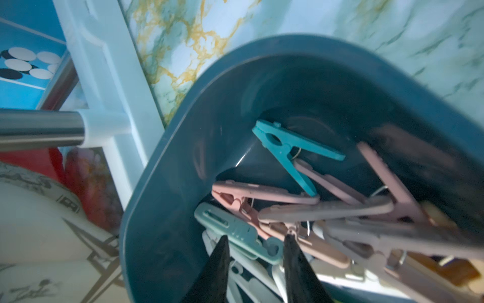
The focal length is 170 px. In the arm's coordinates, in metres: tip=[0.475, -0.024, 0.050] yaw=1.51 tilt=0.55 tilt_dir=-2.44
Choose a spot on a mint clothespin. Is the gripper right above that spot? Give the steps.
Mint clothespin: pixel (233, 229)
Going straight down, the gripper lands at: (263, 228)
Error right in the image ≈ -0.020 m
Error up in the image ≈ -0.002 m
Image right, in the arm's axes = (cos(yaw), sin(yaw)) = (cos(1.51), sin(1.51)) = (0.061, 0.998)
Image up, in the arm's axes = (-sin(yaw), cos(yaw)) = (-0.998, 0.061)
Move = error right · image right + error up · image up = -0.020 · (0.061, 0.998) + (-0.002) · (-0.998, 0.061) = (0.001, -0.020) m
Goal = tip + move = (0.475, -0.024) + (0.001, -0.020) = (0.476, -0.044) m
Distance to move = √(0.001² + (-0.020)²) = 0.02002 m
Lined up (within 0.02 m)? 0.02002 ≥ 0.02, so no
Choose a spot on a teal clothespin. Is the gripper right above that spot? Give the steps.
Teal clothespin: pixel (285, 152)
Going straight down, the gripper lands at: (263, 228)
Error right in the image ≈ 0.013 m
Error up in the image ≈ 0.048 m
Image right, in the arm's axes = (cos(yaw), sin(yaw)) = (cos(1.51), sin(1.51)) = (0.061, 0.998)
Image up, in the arm's axes = (-sin(yaw), cos(yaw)) = (-0.998, 0.061)
Move = error right · image right + error up · image up = 0.013 · (0.061, 0.998) + 0.048 · (-0.998, 0.061) = (-0.047, 0.016) m
Goal = tip + move = (0.475, -0.024) + (-0.047, 0.016) = (0.428, -0.008) m
Distance to move = √((-0.047)² + 0.016²) = 0.050 m
Lined up (within 0.02 m)? 0.050 ≥ 0.02, so no
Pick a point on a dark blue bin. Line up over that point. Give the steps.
Dark blue bin: pixel (162, 184)
Going straight down, the gripper lands at: (263, 228)
Error right in the image ≈ -0.043 m
Error up in the image ≈ 0.032 m
Image right, in the arm's axes = (cos(yaw), sin(yaw)) = (cos(1.51), sin(1.51)) = (0.061, 0.998)
Image up, in the arm's axes = (-sin(yaw), cos(yaw)) = (-0.998, 0.061)
Move = error right · image right + error up · image up = -0.043 · (0.061, 0.998) + 0.032 · (-0.998, 0.061) = (-0.035, -0.041) m
Goal = tip + move = (0.475, -0.024) + (-0.035, -0.041) = (0.440, -0.065) m
Distance to move = √((-0.035)² + (-0.041)²) = 0.054 m
Lined up already (within 0.02 m)? 0.054 ≥ 0.02, so no
